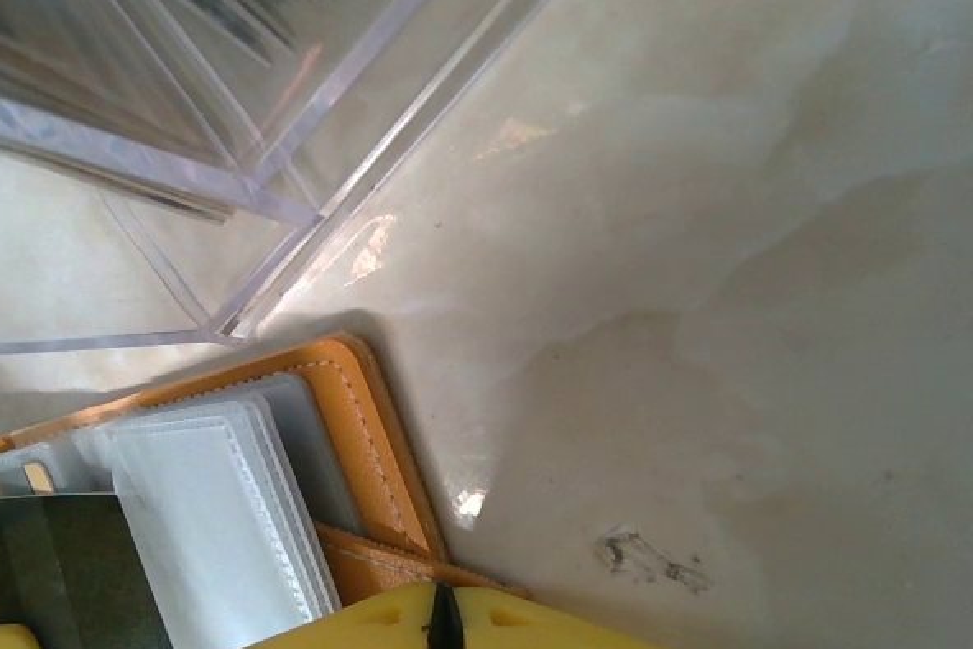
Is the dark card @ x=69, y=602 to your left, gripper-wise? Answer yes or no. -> Yes.
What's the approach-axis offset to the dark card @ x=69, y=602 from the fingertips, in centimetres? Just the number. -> 3.1
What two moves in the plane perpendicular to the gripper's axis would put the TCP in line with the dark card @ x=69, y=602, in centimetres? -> left 8.0, down 3.0
